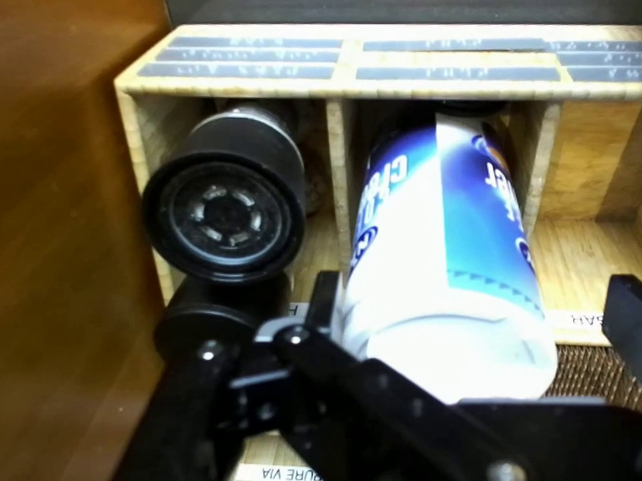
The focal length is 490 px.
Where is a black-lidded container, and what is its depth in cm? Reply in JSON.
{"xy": [225, 191], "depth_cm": 18.4}
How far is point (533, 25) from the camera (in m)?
0.277
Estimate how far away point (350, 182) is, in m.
0.262
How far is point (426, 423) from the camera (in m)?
0.082
